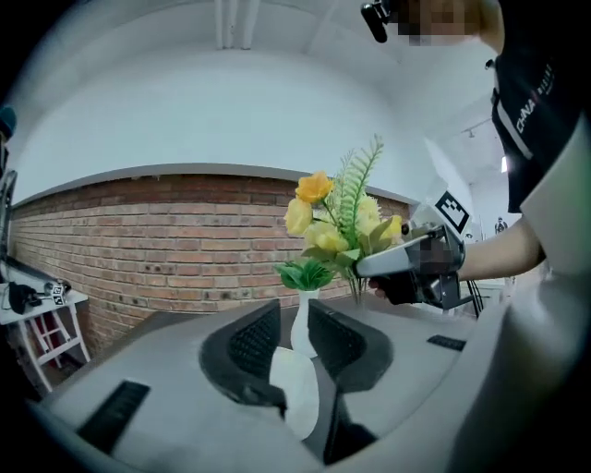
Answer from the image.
So how far away from us is the spot at pixel column 179, row 251 in this picture?
a: 55.1 cm
b: 26.9 cm
c: 6.4 cm
d: 13.1 cm
Answer: a
how far away is the spot at pixel column 367, row 228 from the camera in this shot
a: 6.0 cm
b: 9.7 cm
c: 25.4 cm
d: 15.7 cm
Answer: d
How far is the spot at pixel column 223, row 157 from me, looking through this camera?
a: 28.1 cm
b: 52.8 cm
Answer: b
What is the depth value of the spot at pixel column 332, row 260?
a: 9.2 cm
b: 5.1 cm
c: 16.6 cm
Answer: c
Straight-line distance, the spot at pixel column 260, row 227 to the spot at pixel column 179, row 251?
a: 294.8 cm
b: 42.0 cm
c: 80.4 cm
d: 153.9 cm
Answer: b
Is the spot at pixel column 260, row 227 in excess of 40 cm from the lens?
a: Yes
b: No
Answer: a
What's the range from the camera to the spot at pixel column 211, row 232?
a: 61.1 cm
b: 114.0 cm
c: 212.8 cm
d: 397.0 cm
Answer: a
